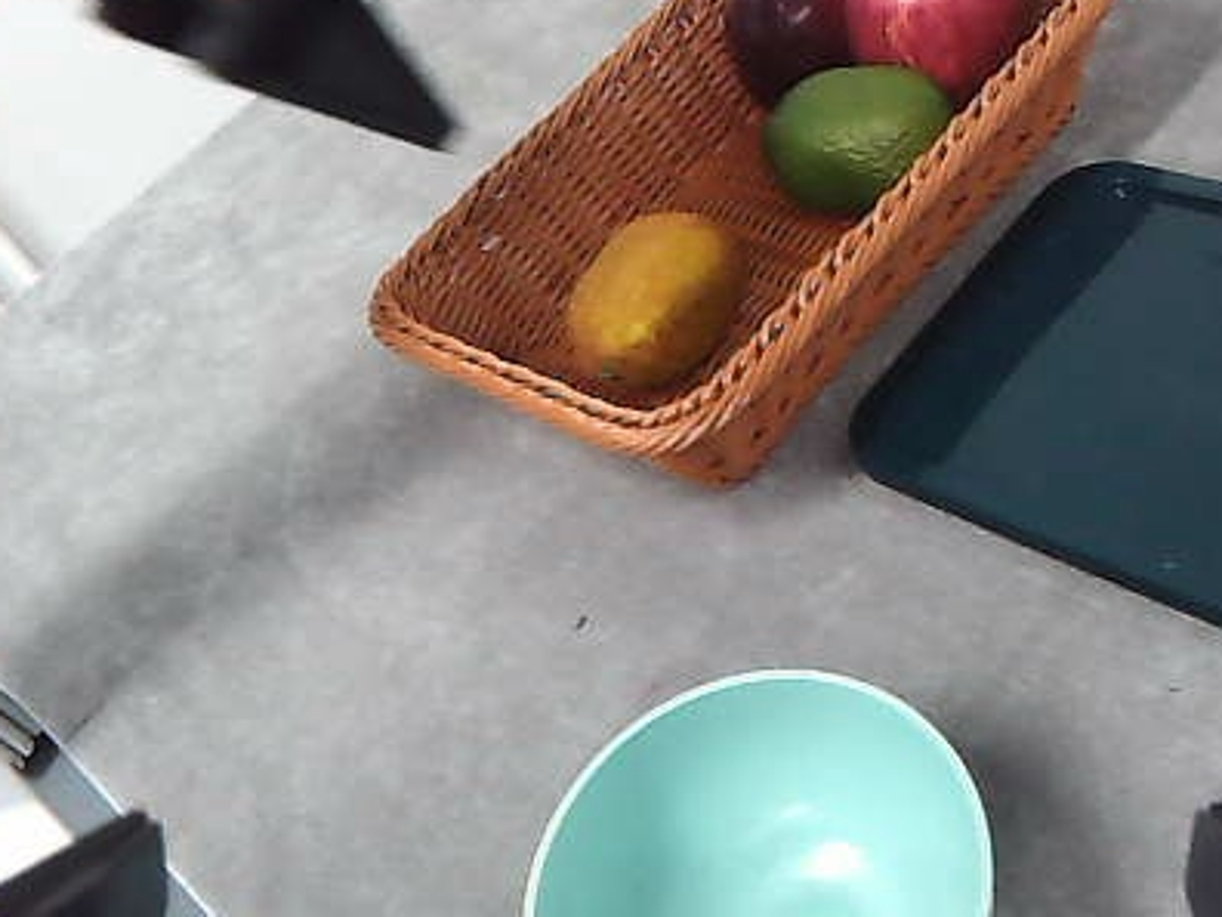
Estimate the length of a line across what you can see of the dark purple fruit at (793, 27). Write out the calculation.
True size: about 5.1 cm
Endpoints: (726, 30), (844, 26)
Size in pixels = sqrt((844 - 726)^2 + (30 - 26)^2) = 118 px
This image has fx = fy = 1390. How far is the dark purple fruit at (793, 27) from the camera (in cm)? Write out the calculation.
Distance = focal length * true size / size in pixels = 1390 * 5.1 / 118 = 60.1 cm
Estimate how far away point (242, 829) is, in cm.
48.2
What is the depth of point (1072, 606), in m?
0.420
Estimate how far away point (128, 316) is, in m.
0.733
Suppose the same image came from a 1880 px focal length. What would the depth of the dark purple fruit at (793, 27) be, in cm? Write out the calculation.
Distance = focal length * true size / size in pixels = 1880 * 5.1 / 118 = 81.3 cm
